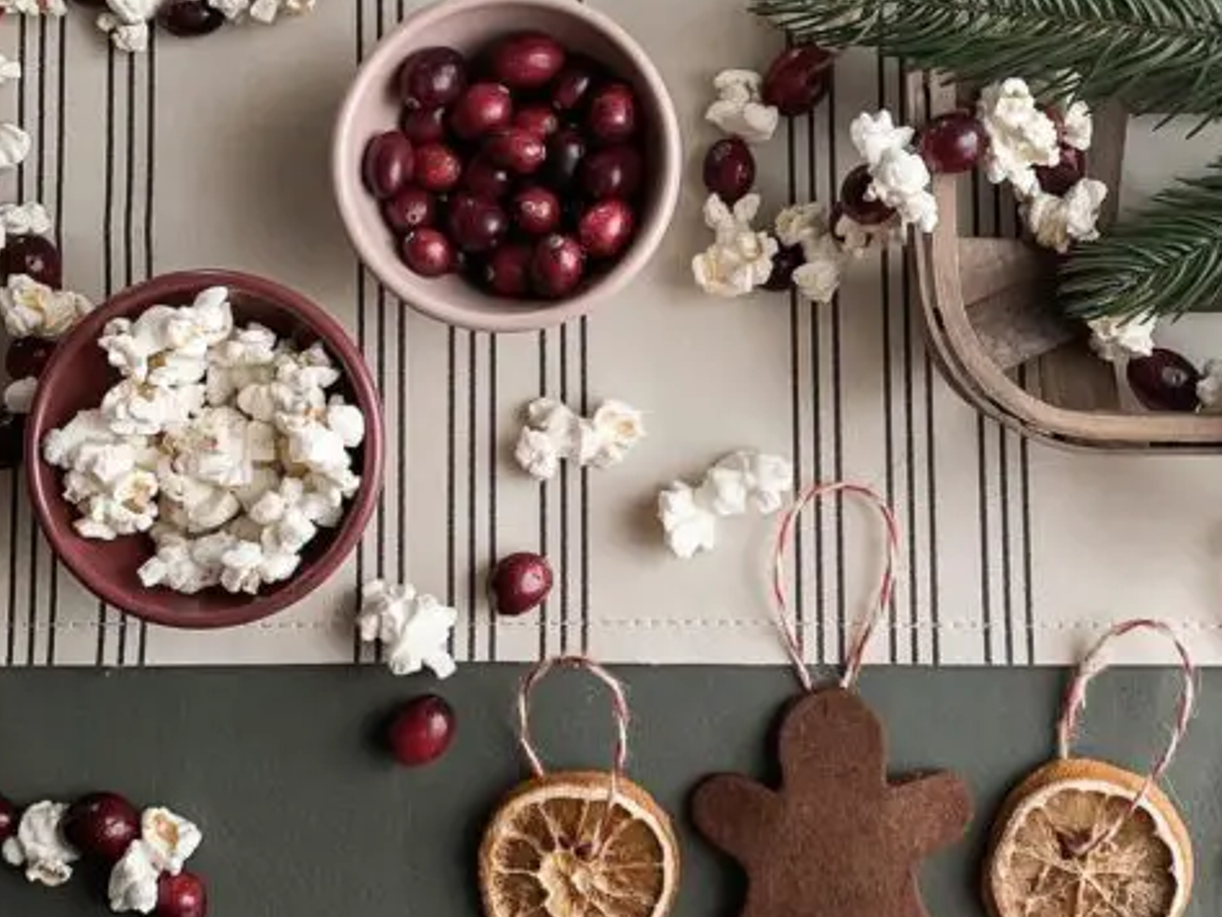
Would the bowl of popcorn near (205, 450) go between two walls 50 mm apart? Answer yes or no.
No

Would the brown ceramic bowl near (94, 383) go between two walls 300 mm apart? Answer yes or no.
Yes

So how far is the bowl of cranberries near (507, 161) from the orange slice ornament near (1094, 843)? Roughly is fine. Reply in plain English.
A string stretched from the bowl of cranberries near (507, 161) to the orange slice ornament near (1094, 843) would measure 280 mm.

